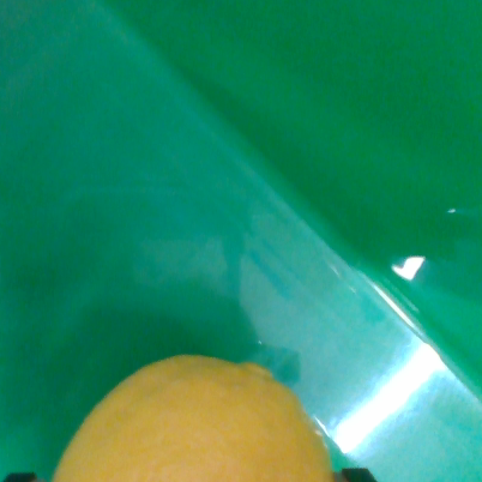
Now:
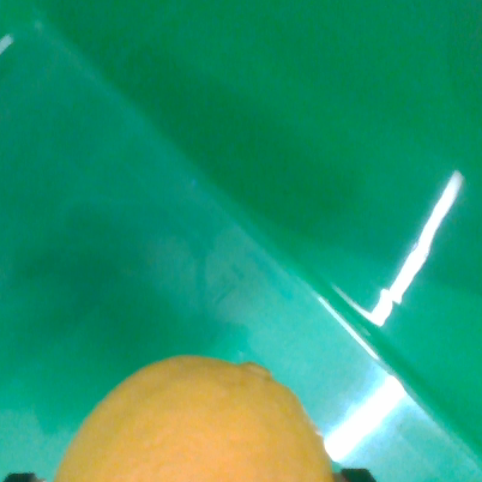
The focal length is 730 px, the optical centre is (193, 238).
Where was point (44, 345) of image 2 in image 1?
[11, 315]
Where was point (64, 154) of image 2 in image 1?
[34, 75]
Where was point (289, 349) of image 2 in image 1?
[314, 322]
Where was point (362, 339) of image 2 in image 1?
[404, 311]
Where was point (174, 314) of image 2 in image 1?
[172, 278]
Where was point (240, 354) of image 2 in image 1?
[254, 327]
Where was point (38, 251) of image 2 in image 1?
[3, 196]
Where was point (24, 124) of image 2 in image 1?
out of view
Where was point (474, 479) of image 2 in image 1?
out of view
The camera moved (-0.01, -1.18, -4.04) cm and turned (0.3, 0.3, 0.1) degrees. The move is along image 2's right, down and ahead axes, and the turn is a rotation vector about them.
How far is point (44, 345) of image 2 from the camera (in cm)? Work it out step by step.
Same point in image 1: (11, 315)
Lens distortion: small
With the camera's turn undone = (11, 315) rotated by (-0.3, -0.3, -0.1) degrees = (7, 319)
Parallax in x = 7 - 44 = -37 px
Pixels from centre = 7 - 193 = -186 px
Depth = (focal length × move right - pixels from centre × move ahead) / parallax = (730 × (-0.01) - (-186) × (-4.04)) / (-37) = (-7.3 - 751.44) / (-37) = -758.74 / (-37) = 20.5 cm
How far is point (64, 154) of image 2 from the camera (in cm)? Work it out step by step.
Same point in image 1: (34, 75)
Lens distortion: small
With the camera's turn undone = (34, 75) rotated by (-0.3, -0.3, -0.1) degrees = (30, 79)
Parallax in y = 79 - 154 = -75 px
Pixels from centre = 79 - 238 = -159 px
Depth = (focal length × move down - pixels from centre × move ahead) / parallax = (730 × (-1.18) - (-159) × (-4.04)) / (-75) = (-861.4 - 642.36) / (-75) = -1503.76 / (-75) = 20.1 cm
